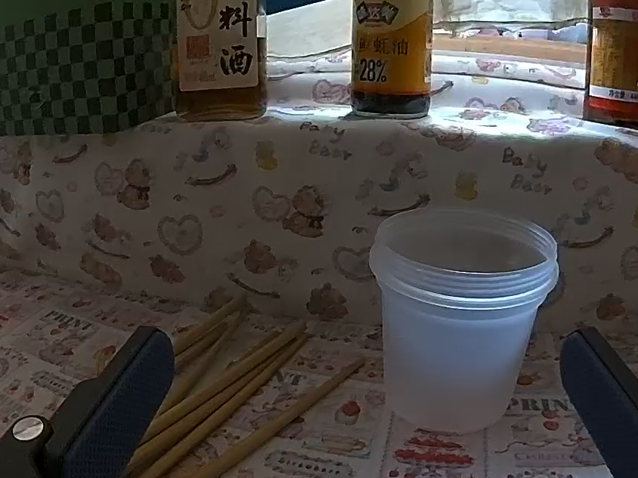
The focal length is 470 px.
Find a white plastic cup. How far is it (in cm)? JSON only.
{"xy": [463, 277], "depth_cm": 19.3}
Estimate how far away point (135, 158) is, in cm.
31.1
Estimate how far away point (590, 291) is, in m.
0.303
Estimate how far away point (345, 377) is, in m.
0.274
